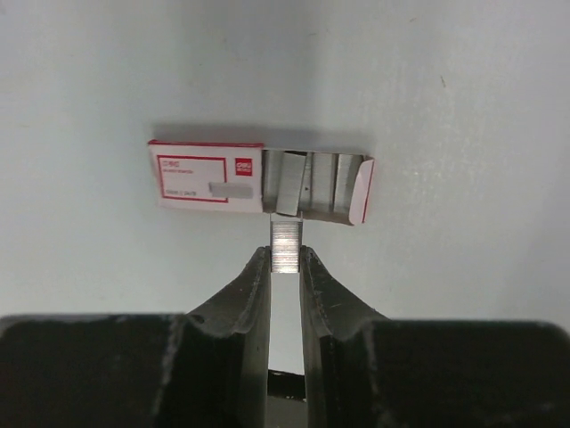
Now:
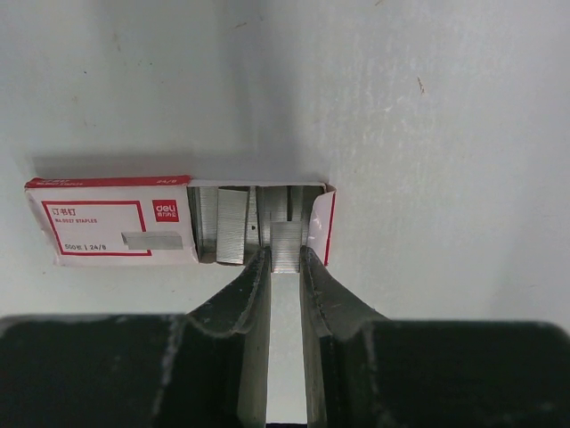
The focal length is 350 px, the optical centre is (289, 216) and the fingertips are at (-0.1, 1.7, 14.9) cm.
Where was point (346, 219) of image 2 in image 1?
[380, 187]
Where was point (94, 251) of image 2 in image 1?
[186, 197]
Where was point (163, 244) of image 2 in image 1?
[238, 194]
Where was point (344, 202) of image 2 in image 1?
[379, 171]
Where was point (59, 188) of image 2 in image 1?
[170, 145]
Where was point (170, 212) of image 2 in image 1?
[246, 168]
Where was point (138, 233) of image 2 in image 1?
[221, 183]
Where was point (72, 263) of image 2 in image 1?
[169, 205]
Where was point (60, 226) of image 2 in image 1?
[165, 175]
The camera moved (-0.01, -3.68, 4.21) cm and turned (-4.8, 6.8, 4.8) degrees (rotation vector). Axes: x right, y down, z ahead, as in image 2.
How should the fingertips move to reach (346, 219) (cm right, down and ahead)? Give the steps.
Same point in image 1: (380, 187)
Lens distortion: small
With the camera's turn undone = (380, 187) rotated by (4.8, -6.8, -4.8) degrees = (334, 152)
Parallax in y = 152 − 219 = -67 px
Pixels from centre = 152 − 216 = -64 px
Depth = (focal length × move down − pixels from centre × move ahead) ÷ parallax = (350 × (-3.68) − (-64) × 4.21) ÷ (-67) = (-1288 − (-269.44)) ÷ (-67) = -1018.56 ÷ (-67) = 15.2 cm
Right of the camera = (x − centre x) × depth ÷ focal length = (346 − 289) × 15.2 ÷ 350 = 2.5 cm
Down from the camera = (y − centre y) × depth ÷ focal length = (219 − 216) × 15.2 ÷ 350 = 0.1 cm
Offset = (right, down, depth) − fingertips = (2.5, 0.1, 15.2) − (-0.1, 1.7, 14.9) = (2.6, -1.6, 0.3) cm
Between the fingers? maybe
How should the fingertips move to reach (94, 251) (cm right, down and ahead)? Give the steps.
Same point in image 1: (186, 197)
Lens distortion: small
With the camera's turn undone = (186, 197) rotated by (4.8, -6.8, -4.8) degrees = (135, 177)
Parallax in y = 177 − 251 = -74 px
Pixels from centre = 177 − 216 = -39 px
Depth = (focal length × move down − pixels from centre × move ahead) ÷ parallax = (350 × (-3.68) − (-39) × 4.21) ÷ (-74) = (-1288 − (-164.19)) ÷ (-74) = -1123.81 ÷ (-74) = 15.2 cm
Right of the camera = (x − centre x) × depth ÷ focal length = (94 − 289) × 15.2 ÷ 350 = -8.5 cm
Down from the camera = (y − centre y) × depth ÷ focal length = (251 − 216) × 15.2 ÷ 350 = 1.5 cm
Offset = (right, down, depth) − fingertips = (-8.5, 1.5, 15.2) − (-0.1, 1.7, 14.9) = (-8.4, -0.2, 0.3) cm
Between the fingers? no
